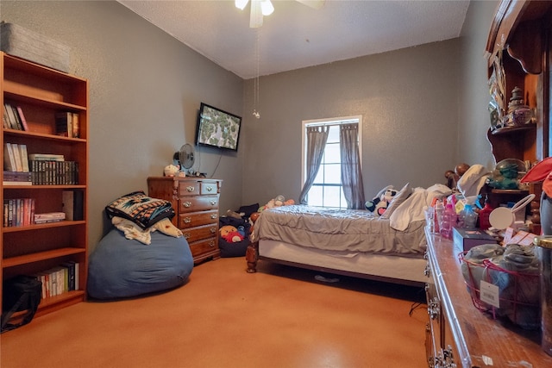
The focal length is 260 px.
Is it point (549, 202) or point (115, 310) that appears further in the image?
point (115, 310)

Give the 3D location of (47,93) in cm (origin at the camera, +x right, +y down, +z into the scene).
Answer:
(-201, -79, 223)

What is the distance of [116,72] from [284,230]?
8.17ft

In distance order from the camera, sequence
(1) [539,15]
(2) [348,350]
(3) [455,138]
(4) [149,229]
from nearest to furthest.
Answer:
(1) [539,15], (2) [348,350], (4) [149,229], (3) [455,138]

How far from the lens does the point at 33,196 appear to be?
2150 mm

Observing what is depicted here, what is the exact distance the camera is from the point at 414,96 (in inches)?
140

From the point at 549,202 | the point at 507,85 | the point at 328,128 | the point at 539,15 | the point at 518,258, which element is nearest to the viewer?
the point at 518,258

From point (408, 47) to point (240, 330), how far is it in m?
4.04

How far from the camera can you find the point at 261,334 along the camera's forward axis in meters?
1.80

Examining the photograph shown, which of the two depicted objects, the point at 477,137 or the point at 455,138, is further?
the point at 455,138

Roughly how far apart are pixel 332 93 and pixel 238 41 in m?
1.61

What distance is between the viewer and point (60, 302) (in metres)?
2.10

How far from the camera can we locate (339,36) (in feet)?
11.0

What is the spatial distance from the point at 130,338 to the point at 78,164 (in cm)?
155

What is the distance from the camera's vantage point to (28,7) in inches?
81.7

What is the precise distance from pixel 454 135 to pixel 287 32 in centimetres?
256

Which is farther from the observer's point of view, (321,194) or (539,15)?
(321,194)

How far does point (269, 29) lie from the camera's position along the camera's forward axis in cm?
320

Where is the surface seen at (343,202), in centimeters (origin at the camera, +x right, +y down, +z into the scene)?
(110, 29, 414)

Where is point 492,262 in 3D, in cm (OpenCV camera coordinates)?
(45, 16, 53)

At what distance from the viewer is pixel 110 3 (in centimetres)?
265

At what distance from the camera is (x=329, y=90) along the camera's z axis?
4.10 metres

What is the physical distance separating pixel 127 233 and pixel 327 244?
197 cm
